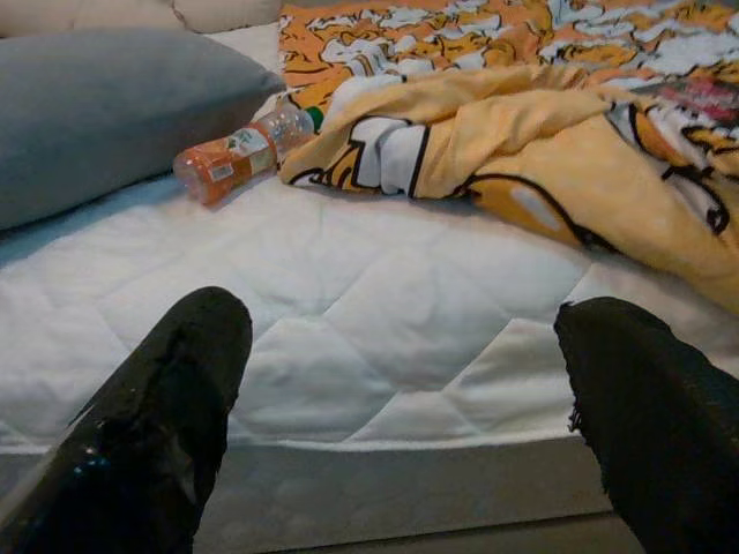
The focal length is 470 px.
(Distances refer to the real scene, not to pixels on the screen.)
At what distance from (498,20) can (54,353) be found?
96.9cm

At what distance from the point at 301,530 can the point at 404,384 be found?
22.2 cm

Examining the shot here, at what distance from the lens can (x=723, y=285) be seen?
0.318m

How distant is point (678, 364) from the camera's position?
69 mm

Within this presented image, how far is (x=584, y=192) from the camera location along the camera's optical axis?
0.347 metres

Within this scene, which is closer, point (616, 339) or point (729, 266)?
point (616, 339)

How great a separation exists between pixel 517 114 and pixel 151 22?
3.726 feet

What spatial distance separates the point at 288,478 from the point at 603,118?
1.330 ft

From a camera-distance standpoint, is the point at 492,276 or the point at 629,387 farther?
the point at 492,276

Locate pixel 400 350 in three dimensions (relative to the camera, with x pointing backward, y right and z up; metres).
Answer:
(-0.354, 0.023, -0.058)

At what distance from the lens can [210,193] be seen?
45.6 cm

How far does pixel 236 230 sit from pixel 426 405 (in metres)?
0.233

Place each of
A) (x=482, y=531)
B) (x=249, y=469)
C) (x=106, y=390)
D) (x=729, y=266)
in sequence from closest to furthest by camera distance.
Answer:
(x=106, y=390) → (x=729, y=266) → (x=249, y=469) → (x=482, y=531)

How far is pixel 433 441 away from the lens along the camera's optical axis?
362mm

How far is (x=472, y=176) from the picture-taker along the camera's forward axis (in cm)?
37.7

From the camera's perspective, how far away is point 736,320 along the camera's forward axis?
331 mm

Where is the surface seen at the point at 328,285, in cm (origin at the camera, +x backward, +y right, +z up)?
(-38.0, -3.3, -1.0)

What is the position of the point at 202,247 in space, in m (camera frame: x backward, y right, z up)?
(-0.425, -0.152, 0.024)

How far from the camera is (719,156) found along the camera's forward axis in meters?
0.329

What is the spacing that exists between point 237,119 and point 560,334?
473mm

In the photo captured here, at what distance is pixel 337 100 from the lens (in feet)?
1.419

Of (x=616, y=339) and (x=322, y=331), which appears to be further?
(x=322, y=331)

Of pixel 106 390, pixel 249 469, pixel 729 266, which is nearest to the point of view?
pixel 106 390
